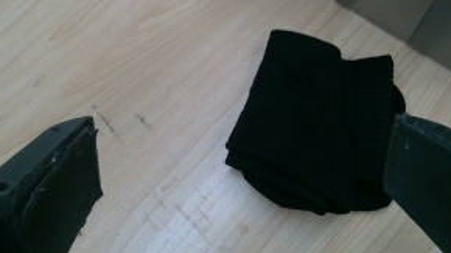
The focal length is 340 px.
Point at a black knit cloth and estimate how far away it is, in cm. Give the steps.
Position in the image: (308, 142)
Endpoints: (298, 209), (338, 52)
Size in the image = sqrt((338 - 298)^2 + (209 - 52)^2) = 162 px
Actual size ≈ 9.4 cm
Distance from the camera = focal length * actual size / size in the image = 340 * 9.4 / 162 = 19.7 cm
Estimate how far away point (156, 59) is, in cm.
25.8
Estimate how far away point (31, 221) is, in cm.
6.2
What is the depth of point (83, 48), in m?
0.275
